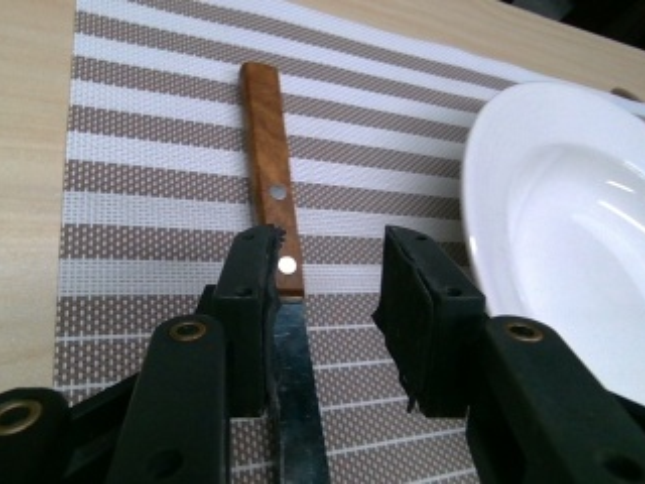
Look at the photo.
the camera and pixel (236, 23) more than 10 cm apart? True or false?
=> true
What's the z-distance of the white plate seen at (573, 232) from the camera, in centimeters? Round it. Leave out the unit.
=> 22
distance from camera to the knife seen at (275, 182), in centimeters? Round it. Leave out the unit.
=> 16
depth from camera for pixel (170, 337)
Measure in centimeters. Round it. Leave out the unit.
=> 7
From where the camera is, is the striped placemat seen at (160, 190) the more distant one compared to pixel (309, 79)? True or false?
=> false
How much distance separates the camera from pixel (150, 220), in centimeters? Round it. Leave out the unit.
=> 14
